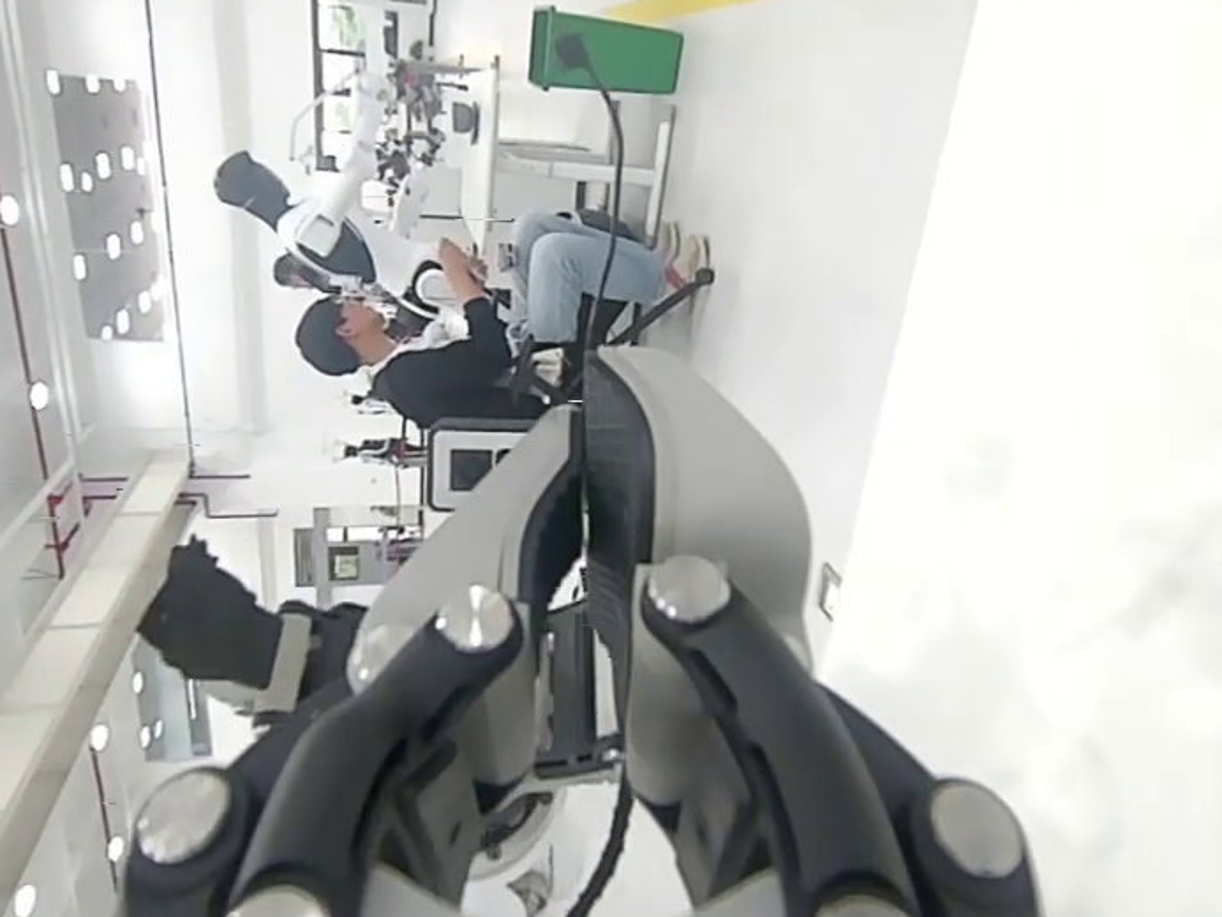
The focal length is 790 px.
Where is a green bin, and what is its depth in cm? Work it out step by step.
Pixel: (632, 55)
Opposite edges: (529, 46), (678, 60)
Size in the image = √((678 - 529)² + (60 - 46)²) = 150 px
Actual size ≈ 49.6 cm
Distance = focal length · actual size / size in the image = 790 · 49.6 / 150 = 261.2 cm
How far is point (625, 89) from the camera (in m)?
2.558
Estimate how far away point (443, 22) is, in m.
6.523
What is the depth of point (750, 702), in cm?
7.6
